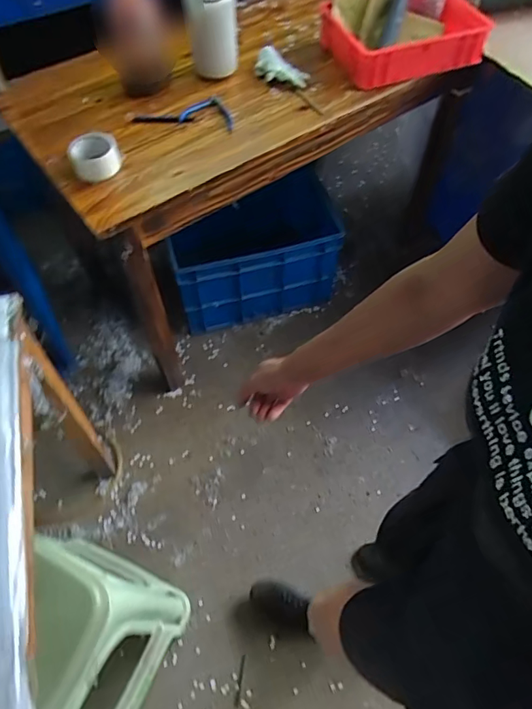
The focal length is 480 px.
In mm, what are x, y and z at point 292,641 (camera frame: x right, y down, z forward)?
(65, 703, 1180)

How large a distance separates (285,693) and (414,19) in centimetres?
164.7

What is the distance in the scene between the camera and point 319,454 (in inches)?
57.33

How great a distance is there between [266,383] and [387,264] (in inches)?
51.93

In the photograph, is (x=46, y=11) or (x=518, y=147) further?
(x=518, y=147)

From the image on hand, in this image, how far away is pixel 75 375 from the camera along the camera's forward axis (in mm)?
1580

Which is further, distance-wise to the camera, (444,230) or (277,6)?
(444,230)

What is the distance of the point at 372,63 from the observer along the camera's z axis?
1.061m

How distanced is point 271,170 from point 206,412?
30.04 inches

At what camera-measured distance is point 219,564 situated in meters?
1.280

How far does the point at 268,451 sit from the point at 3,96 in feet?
3.701

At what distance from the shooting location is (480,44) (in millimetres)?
1142

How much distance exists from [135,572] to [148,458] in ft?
1.152

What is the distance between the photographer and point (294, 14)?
1321 millimetres

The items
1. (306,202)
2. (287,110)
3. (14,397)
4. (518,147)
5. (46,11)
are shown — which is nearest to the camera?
(14,397)

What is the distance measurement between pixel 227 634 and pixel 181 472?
0.439m

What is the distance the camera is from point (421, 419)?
58.59 inches

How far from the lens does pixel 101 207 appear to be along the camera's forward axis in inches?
36.82

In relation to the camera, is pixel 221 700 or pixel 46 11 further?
pixel 46 11

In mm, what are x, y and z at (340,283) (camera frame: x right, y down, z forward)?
(272, -261, 1754)

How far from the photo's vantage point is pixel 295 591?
1.236 meters

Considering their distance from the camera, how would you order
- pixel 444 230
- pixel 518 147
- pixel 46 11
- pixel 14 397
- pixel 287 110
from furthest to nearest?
pixel 444 230 > pixel 518 147 > pixel 46 11 > pixel 287 110 > pixel 14 397

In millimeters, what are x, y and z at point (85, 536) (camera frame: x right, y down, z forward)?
(-488, 493, 1305)
